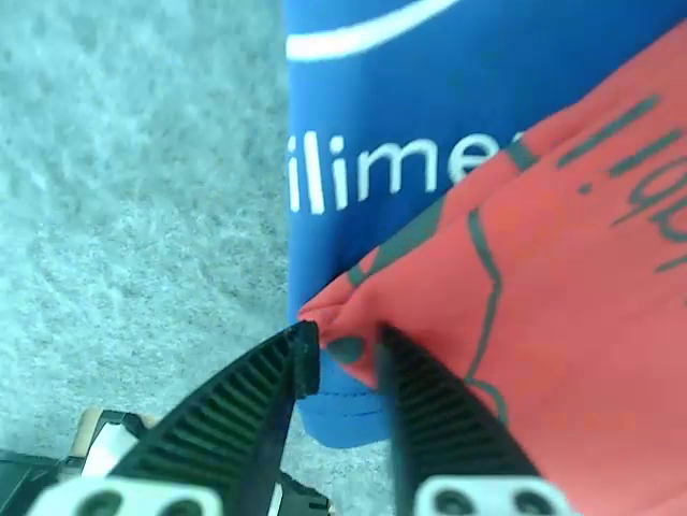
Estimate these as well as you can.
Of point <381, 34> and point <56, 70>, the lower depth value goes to point <381, 34>.
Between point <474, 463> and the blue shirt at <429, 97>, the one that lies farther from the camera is the blue shirt at <429, 97>.
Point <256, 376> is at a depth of 106 mm.
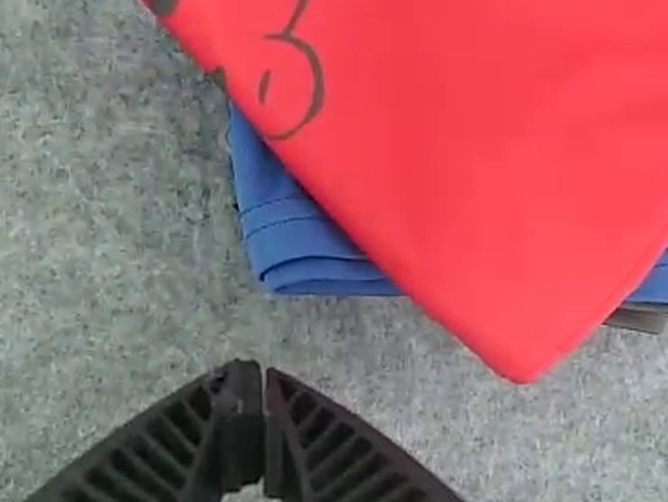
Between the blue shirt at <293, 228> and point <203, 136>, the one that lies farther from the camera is point <203, 136>.
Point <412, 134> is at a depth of 208 mm.
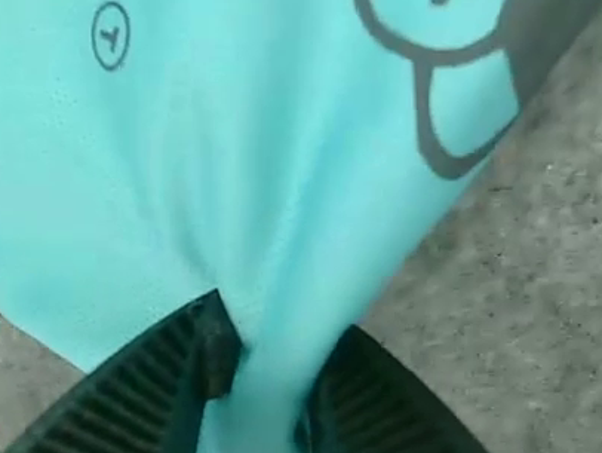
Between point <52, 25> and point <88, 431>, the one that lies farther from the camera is point <52, 25>.
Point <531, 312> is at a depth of 176 mm.
